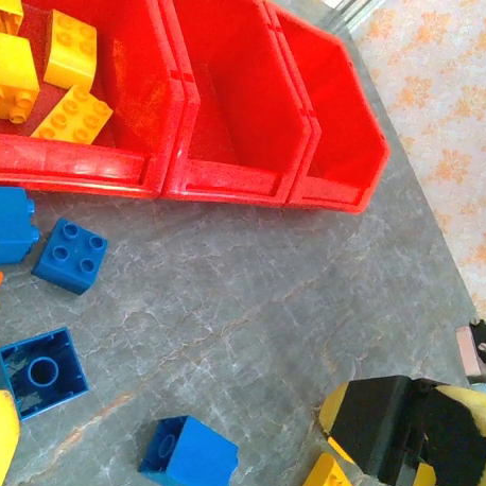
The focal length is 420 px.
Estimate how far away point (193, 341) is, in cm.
28.4
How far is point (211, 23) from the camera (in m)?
0.362
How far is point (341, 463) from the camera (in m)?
0.319
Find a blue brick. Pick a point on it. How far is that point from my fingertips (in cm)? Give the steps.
Where the fingertips would meet: at (217, 410), depth ≈ 9.4 cm
Blue brick: at (190, 458), depth ≈ 21.7 cm
Forward = object depth - fingertip depth = 21.7 - 9.4 = 12.3 cm
Right of the fingertips ≈ -1.3 cm
Down from the fingertips ≈ 7.2 cm
Total distance = √(forward² + right² + down²) = √(12.3² + (-1.3)² + 7.2²) = 14.3 cm
